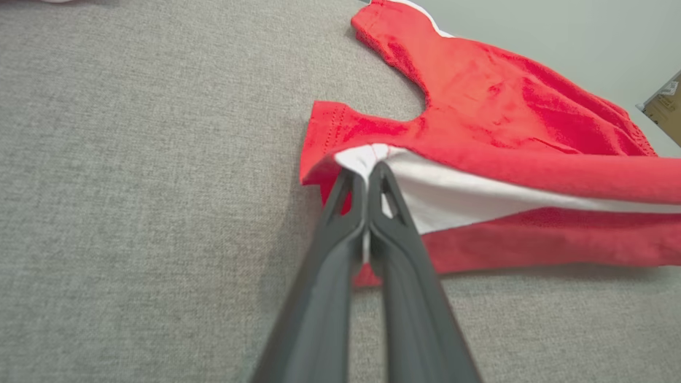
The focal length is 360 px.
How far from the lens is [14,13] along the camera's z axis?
170 millimetres

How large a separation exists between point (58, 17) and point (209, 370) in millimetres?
193

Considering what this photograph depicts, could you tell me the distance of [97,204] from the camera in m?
0.136

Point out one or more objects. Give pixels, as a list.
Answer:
- shorts (545, 142)

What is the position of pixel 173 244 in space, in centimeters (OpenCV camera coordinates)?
(-6.3, 2.0, 13.8)

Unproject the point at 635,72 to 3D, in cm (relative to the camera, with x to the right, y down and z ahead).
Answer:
(81.3, -32.4, 90.1)

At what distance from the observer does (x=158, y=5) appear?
215 millimetres

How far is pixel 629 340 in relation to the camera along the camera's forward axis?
201 millimetres

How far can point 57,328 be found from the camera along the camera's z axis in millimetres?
114

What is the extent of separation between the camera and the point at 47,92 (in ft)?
0.500

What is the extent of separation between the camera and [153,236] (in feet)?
0.450

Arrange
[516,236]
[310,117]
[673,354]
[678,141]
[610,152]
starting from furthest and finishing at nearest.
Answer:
[678,141] → [610,152] → [673,354] → [310,117] → [516,236]

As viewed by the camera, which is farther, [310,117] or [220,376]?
[310,117]

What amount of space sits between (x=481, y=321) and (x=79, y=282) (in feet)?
0.534

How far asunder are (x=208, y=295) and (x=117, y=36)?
0.150 meters

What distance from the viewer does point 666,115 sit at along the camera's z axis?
3.246 feet

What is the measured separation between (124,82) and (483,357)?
0.693 feet

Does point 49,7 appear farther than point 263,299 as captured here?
Yes
